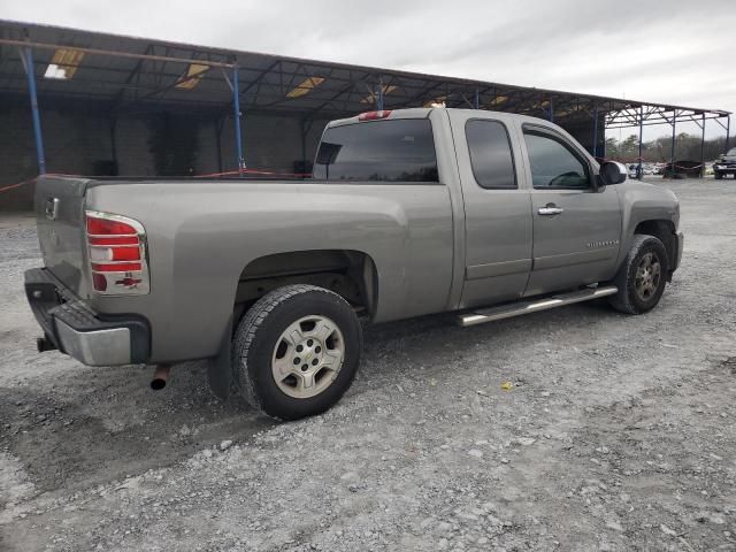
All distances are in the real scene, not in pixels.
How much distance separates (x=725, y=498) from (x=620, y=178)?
2906 millimetres

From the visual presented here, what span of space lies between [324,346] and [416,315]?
80cm

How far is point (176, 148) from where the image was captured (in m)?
25.1

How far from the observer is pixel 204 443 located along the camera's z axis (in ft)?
9.55

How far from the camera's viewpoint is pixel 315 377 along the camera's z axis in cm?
316

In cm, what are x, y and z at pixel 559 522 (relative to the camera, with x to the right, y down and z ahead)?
(76, 98, 220)

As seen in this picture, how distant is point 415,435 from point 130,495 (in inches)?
55.5

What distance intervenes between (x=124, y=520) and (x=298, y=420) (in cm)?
105

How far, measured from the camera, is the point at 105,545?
2.11 meters

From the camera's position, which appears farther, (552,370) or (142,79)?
(142,79)

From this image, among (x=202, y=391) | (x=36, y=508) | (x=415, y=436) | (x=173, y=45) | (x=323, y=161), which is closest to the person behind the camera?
(x=36, y=508)

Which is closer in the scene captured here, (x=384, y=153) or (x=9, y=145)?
(x=384, y=153)

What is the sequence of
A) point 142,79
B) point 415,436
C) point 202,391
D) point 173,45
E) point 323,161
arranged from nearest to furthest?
point 415,436, point 202,391, point 323,161, point 173,45, point 142,79

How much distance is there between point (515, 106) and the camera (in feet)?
93.7

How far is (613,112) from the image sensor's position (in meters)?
32.3

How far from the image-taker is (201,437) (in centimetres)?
298

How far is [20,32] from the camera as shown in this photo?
14000 millimetres

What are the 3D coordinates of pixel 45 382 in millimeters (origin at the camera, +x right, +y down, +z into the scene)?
(-2197, 725, 3748)

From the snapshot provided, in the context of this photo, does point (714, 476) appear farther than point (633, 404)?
No

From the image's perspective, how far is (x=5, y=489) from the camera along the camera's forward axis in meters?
2.51

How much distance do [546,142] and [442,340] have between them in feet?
5.95

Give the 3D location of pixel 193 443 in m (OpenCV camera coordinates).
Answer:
(-0.92, 0.89, 2.92)

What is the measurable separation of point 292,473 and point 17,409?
1.91 metres
